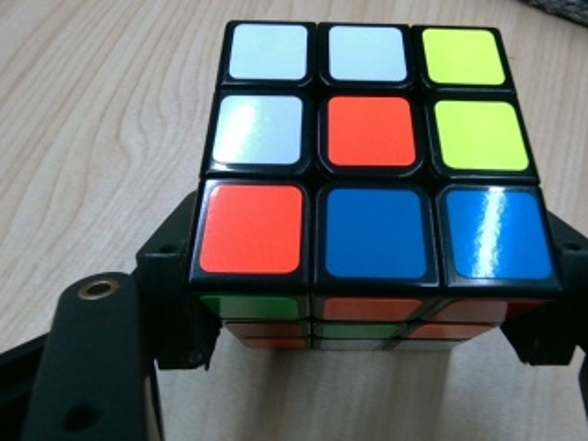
At what distance from the camera does the spot at pixel (129,192) appear? (Unit: centimetres) Roughly is fine. Spell it out. -> Thirteen centimetres.
Is the distance from the camera to the spot at pixel (271,311) greater than the distance to the spot at pixel (272,364)? -> No.
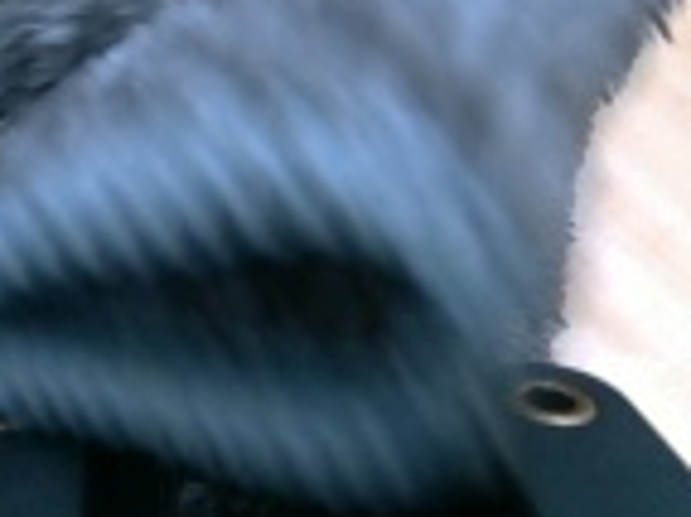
At what distance from the camera does the spot at pixel (70,442) appear? (Unit: centimetres) Roughly is fine. Spell it out. -> Seven centimetres.
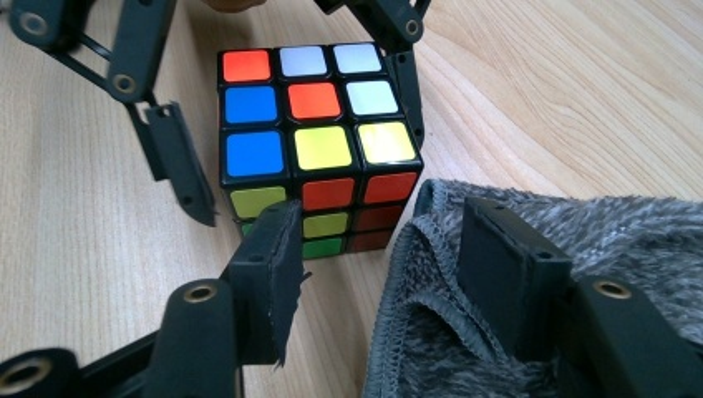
At what distance from the camera does the spot at pixel (95,184) appear? (Unit: centimetres) Roughly is fine. Spell it out. -> Fifteen centimetres.
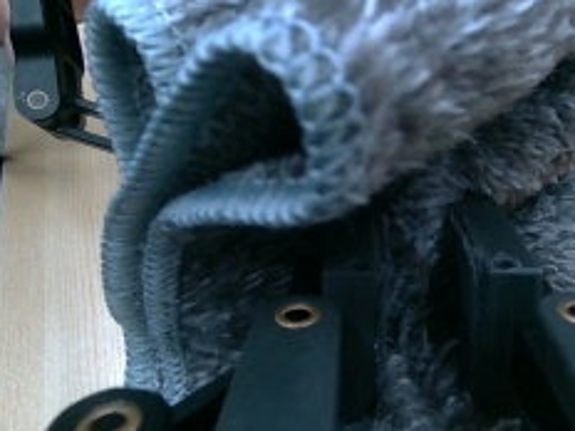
At what distance from the camera does the spot at pixel (358,21) appear? (Unit: centimetres) Roughly is fine. Spell it out. -> Six centimetres.
